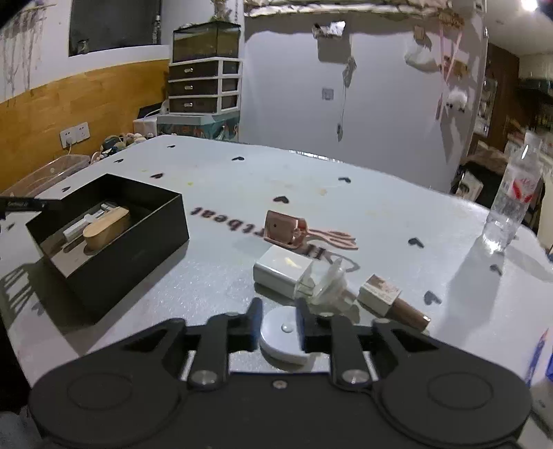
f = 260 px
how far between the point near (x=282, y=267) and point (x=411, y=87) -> approximately 1.031 m
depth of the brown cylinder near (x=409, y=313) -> approximately 0.231 m
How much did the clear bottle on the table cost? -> I can't tell from the photo.
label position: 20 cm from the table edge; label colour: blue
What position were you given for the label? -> 20 cm from the table edge
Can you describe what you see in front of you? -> I see a white table with dark heart shapes on it, holding a black open box, a clear bottle and several small white and brown objects, with my black gripper at the bottom of the view.
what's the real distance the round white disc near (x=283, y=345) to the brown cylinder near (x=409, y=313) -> approximately 0.132 m
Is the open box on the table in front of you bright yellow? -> No, the open box is black.
